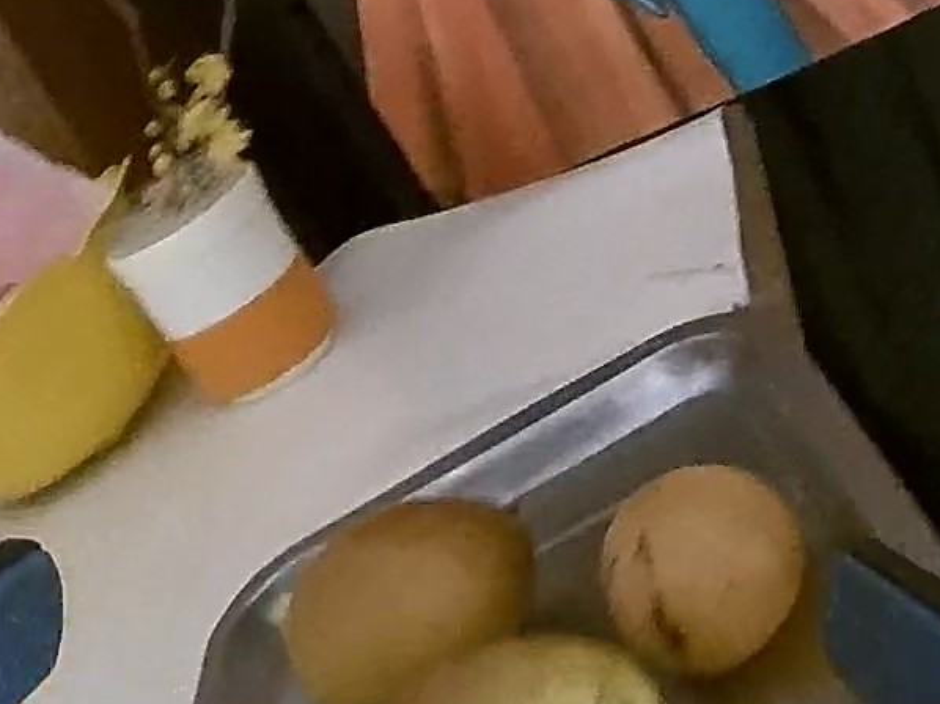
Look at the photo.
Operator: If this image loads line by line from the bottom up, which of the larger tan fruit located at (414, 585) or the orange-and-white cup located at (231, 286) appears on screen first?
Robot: the larger tan fruit
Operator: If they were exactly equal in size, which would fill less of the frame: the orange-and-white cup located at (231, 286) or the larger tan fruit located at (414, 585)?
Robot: the orange-and-white cup
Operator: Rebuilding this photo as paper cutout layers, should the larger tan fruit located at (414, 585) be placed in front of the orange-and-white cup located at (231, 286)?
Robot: yes
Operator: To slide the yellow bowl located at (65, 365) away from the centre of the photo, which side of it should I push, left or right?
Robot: right
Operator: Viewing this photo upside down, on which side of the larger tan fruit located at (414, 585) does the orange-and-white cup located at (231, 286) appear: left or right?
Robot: right
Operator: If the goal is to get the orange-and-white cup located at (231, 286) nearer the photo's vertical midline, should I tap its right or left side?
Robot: left
